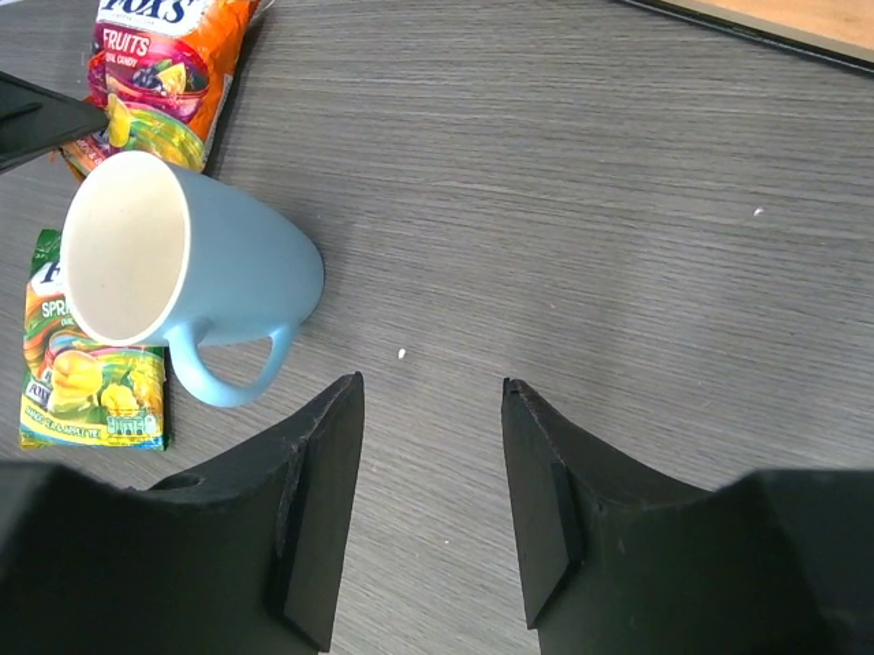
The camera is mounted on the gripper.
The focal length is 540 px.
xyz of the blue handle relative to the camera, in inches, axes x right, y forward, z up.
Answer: -3.6, 8.3, -1.0
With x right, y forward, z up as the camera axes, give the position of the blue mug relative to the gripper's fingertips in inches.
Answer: -3.8, 2.2, 1.2
